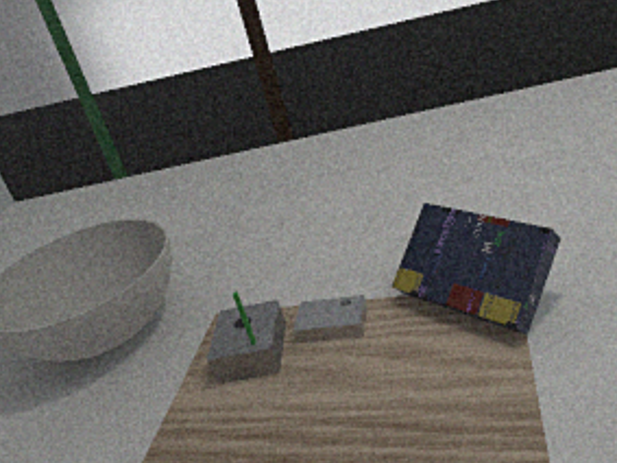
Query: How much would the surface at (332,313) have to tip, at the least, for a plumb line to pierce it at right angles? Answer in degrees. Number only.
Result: 1
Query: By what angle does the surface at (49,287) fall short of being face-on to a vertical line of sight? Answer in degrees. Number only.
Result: 60
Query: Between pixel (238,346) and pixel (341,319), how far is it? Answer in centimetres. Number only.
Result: 9.5
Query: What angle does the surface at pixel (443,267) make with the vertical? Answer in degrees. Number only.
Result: 52
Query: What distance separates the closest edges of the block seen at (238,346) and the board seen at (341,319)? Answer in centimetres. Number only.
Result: 1.3
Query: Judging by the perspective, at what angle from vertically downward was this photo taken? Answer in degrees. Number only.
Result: 62
